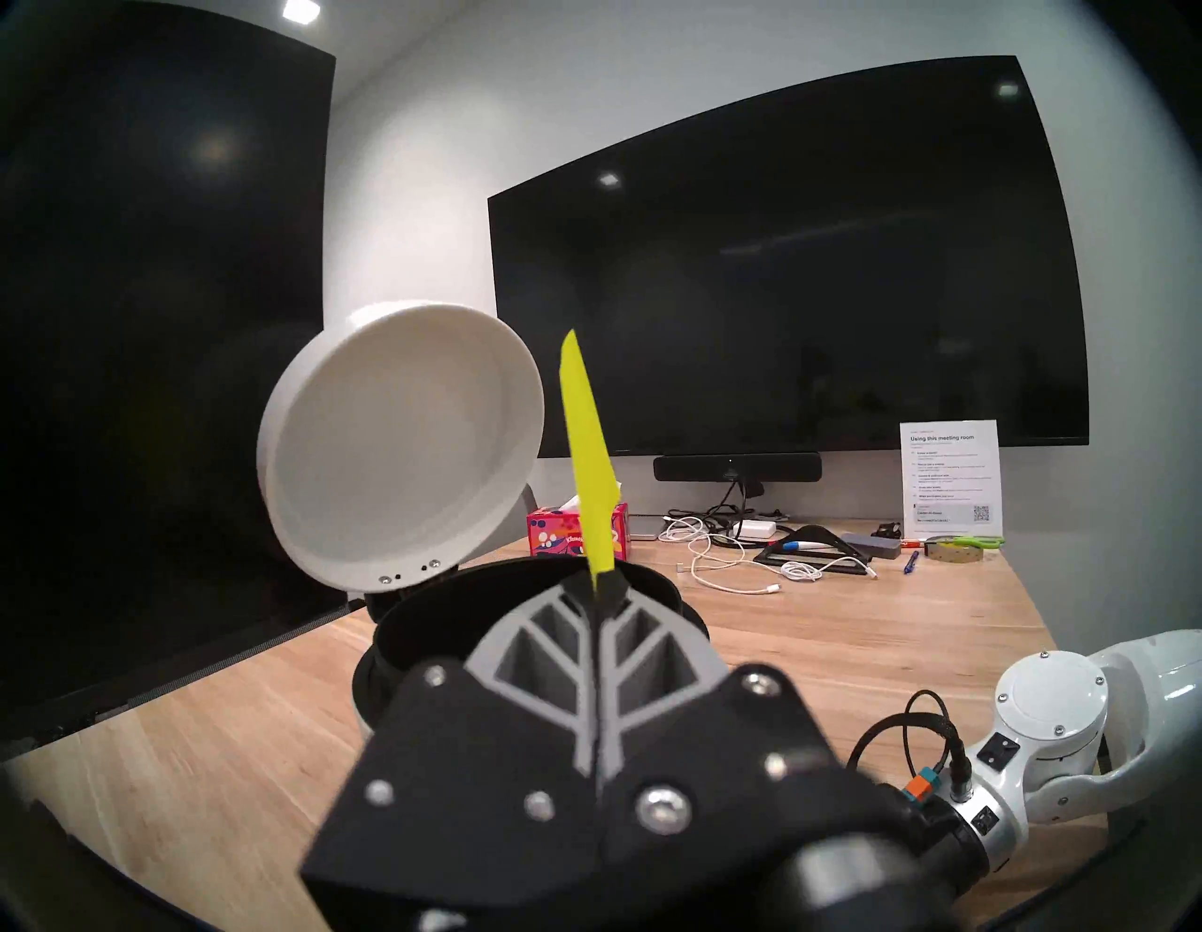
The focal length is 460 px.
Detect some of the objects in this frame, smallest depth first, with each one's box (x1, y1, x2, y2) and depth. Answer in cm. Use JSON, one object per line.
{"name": "tape roll", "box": [925, 541, 984, 563], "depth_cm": 84.6}
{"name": "white paper sign", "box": [900, 420, 1003, 539], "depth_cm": 95.3}
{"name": "large black television", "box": [489, 56, 1089, 456], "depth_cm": 105.4}
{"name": "red tissue box", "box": [528, 502, 629, 560], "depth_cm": 106.7}
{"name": "white power adapter", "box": [731, 520, 777, 542], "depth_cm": 114.4}
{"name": "black sound bar", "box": [653, 452, 822, 482], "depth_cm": 115.5}
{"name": "white cable", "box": [658, 516, 878, 595], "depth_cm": 124.2}

